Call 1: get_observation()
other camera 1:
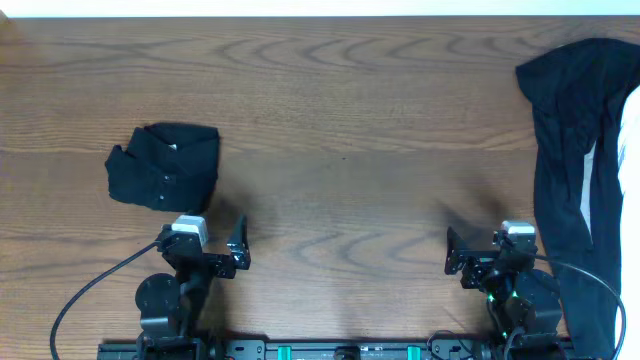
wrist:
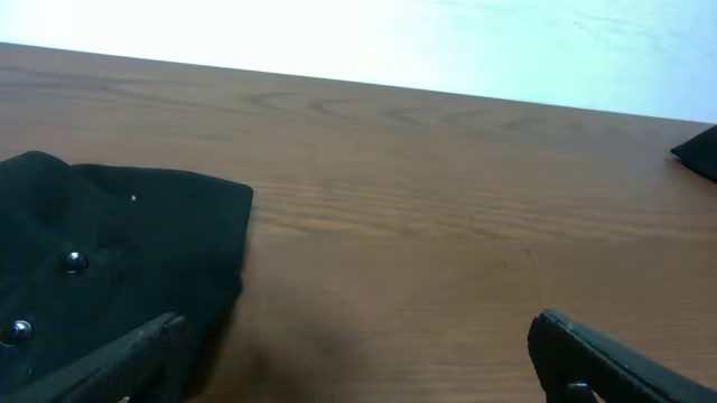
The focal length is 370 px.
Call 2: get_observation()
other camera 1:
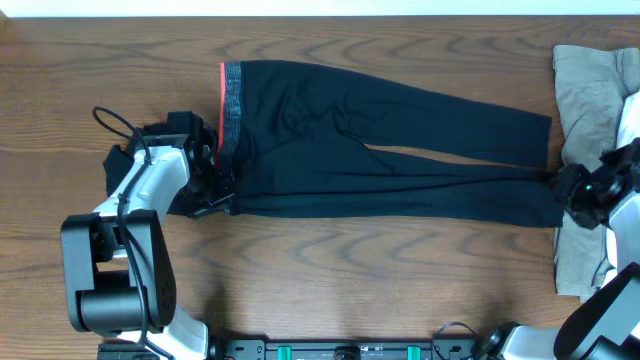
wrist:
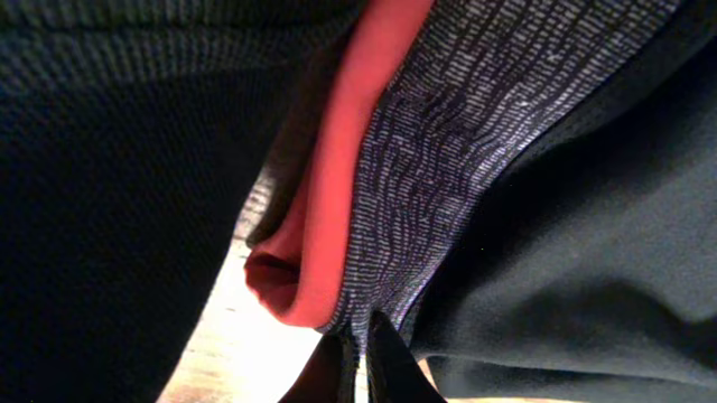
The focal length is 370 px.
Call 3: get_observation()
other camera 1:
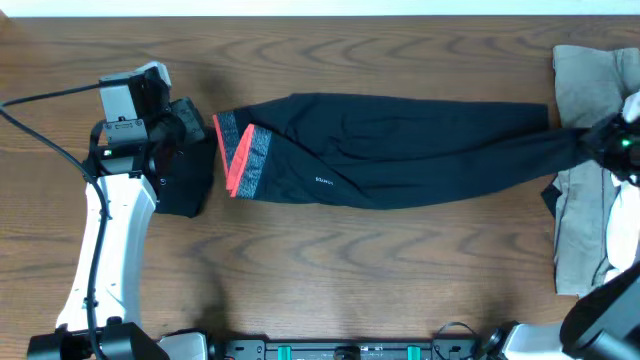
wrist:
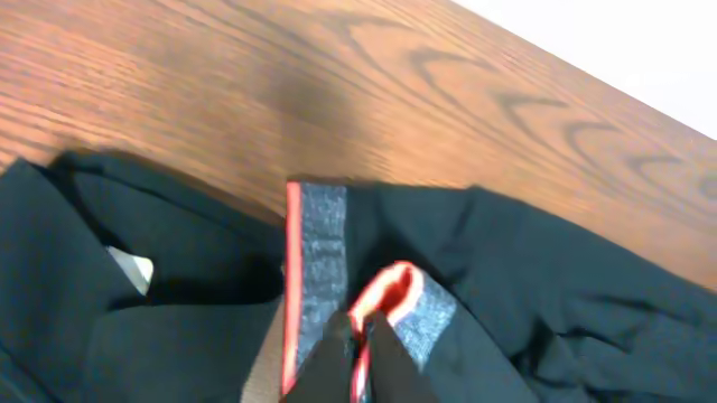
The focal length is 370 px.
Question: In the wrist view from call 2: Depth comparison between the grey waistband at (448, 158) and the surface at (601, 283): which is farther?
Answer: The surface at (601, 283) is the farther one.

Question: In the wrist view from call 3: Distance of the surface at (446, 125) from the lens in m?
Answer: Depth: 0.363 m.

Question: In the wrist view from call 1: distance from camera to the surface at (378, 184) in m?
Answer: About 0.397 m from the camera.

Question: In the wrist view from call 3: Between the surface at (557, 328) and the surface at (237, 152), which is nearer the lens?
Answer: It looks like the surface at (237, 152) is nearer.

